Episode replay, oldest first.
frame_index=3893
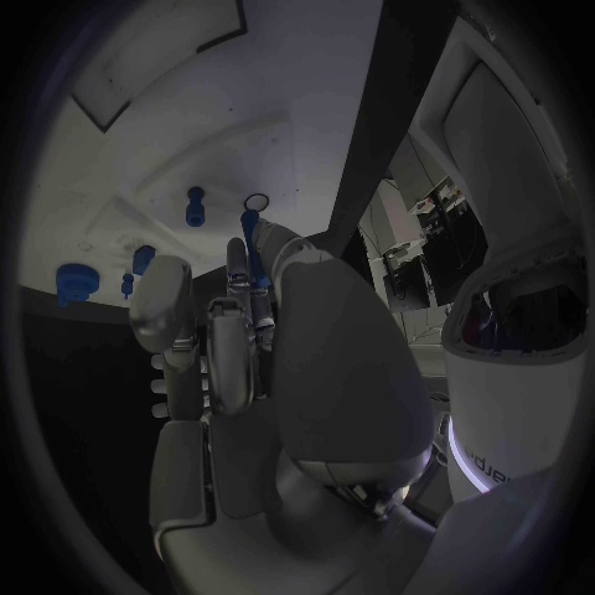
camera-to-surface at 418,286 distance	125 cm.
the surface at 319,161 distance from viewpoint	12 cm.
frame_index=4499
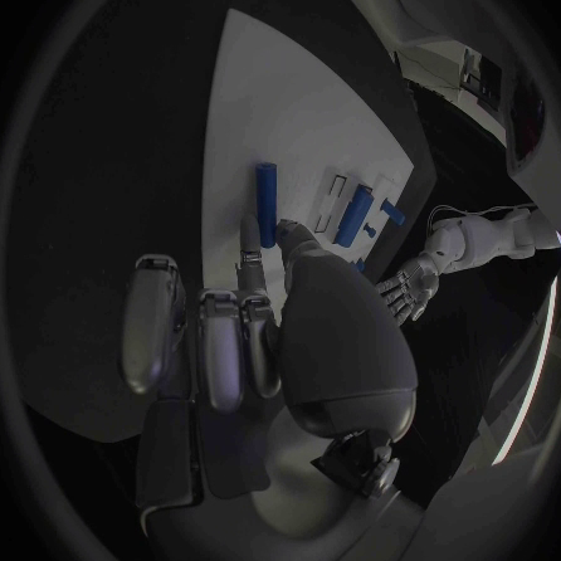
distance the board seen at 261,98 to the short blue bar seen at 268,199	6 cm.
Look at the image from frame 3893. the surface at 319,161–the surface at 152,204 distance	13 cm.
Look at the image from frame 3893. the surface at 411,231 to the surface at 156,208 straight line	179 cm.
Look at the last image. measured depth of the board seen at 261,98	8 cm.
